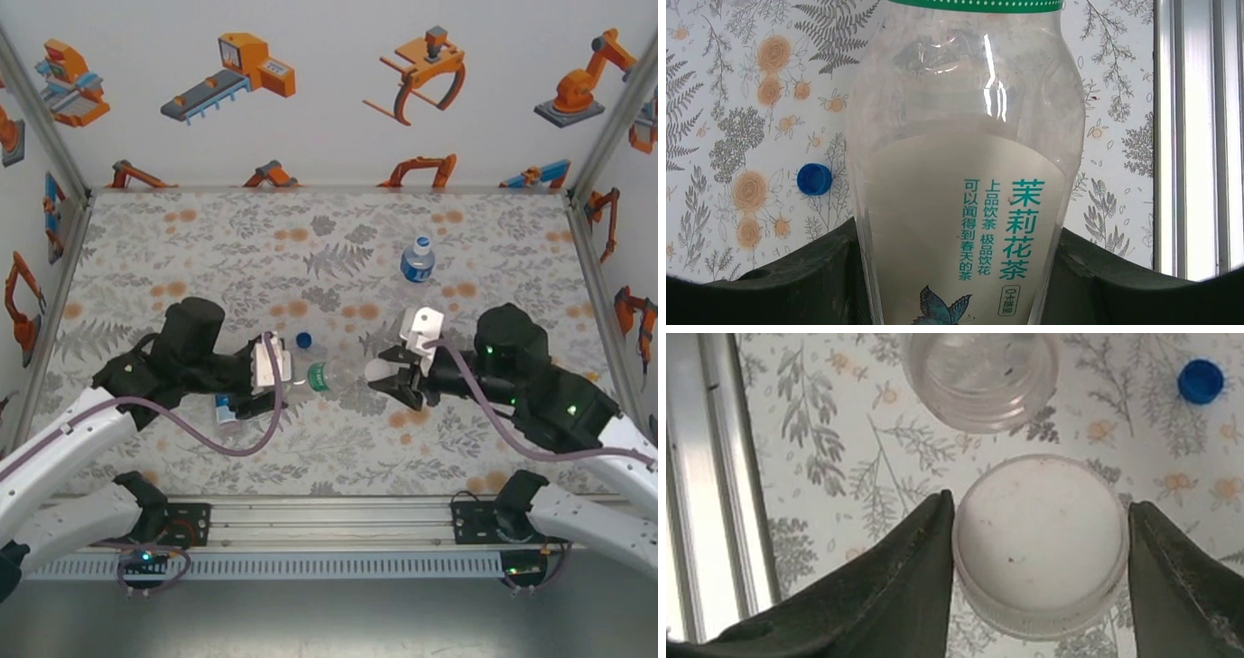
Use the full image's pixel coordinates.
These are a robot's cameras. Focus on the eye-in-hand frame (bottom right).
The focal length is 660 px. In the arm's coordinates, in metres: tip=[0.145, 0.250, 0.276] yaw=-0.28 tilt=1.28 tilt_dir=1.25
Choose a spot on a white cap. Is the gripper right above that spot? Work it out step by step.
White cap: pixel (1039, 537)
Where the gripper would land: (1043, 513)
Error right in the picture ≈ -0.001 m
Error up in the picture ≈ -0.005 m
Picture right, in the arm's axes = (cos(yaw), sin(yaw)) = (cos(-0.28), sin(-0.28)) = (0.961, -0.276)
Picture up, in the arm's axes = (-sin(yaw), cos(yaw)) = (0.276, 0.961)
Move = error right × picture right + error up × picture up = -0.001 × (0.961, -0.276) + (-0.005) × (0.276, 0.961) = (-0.002, -0.005) m
Goal = tip + move = (0.145, 0.250) + (-0.002, -0.005) = (0.143, 0.245) m
Length of the move = √((-0.002)² + (-0.005)²) = 0.005 m
Lined up (within 0.02 m)? 0.005 < 0.02, so yes
